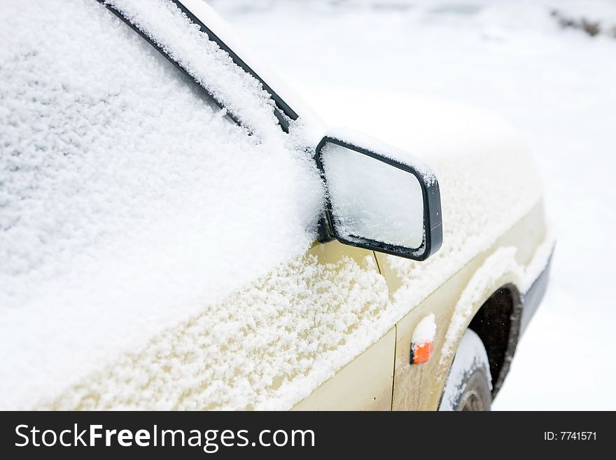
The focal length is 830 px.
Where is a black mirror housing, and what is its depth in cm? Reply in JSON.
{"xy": [368, 201], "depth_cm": 106.1}
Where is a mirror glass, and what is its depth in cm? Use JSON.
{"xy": [373, 198], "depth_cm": 106.2}
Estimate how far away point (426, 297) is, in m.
1.26
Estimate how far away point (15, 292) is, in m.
0.88
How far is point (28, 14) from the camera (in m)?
0.98
